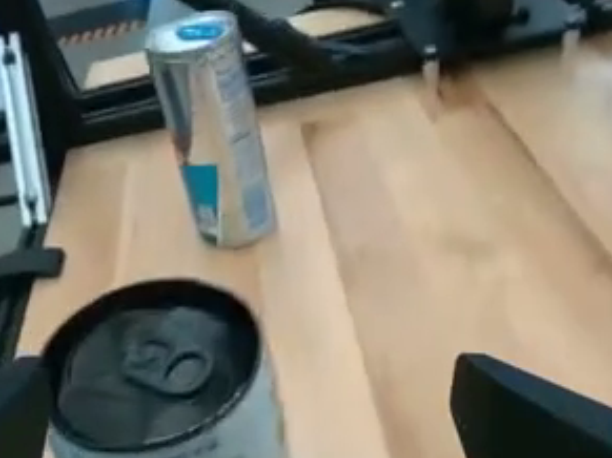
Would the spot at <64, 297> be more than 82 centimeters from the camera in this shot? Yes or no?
no

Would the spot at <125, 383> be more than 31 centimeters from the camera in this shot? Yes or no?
no

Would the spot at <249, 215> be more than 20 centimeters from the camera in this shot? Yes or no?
yes

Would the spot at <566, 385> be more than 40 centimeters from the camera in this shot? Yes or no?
no

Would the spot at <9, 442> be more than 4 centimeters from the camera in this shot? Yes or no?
yes

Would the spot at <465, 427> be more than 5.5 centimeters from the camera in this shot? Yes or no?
yes

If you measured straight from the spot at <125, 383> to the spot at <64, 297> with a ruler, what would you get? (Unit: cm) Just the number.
28.6

